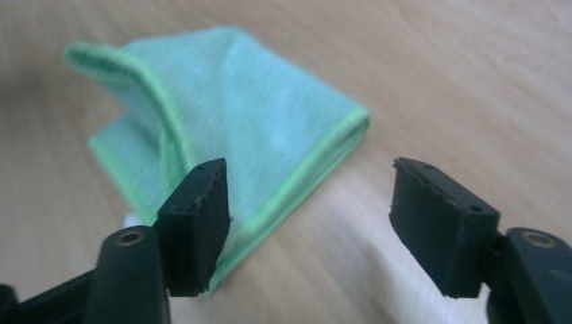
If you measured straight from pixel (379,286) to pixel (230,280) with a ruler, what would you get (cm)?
7.0 centimetres
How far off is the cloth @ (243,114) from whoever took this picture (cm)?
17.8 centimetres
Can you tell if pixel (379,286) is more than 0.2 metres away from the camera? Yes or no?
No
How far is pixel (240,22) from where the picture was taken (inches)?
9.7 inches
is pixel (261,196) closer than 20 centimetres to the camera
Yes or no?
Yes
